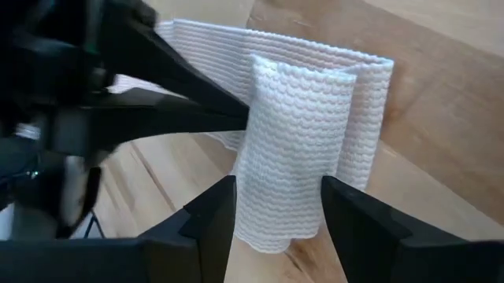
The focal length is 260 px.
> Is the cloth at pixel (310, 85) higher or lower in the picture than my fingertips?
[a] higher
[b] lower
a
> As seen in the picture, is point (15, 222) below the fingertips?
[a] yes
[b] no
a
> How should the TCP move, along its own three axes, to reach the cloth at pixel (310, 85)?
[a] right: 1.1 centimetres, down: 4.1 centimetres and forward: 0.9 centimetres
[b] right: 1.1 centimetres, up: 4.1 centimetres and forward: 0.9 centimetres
b
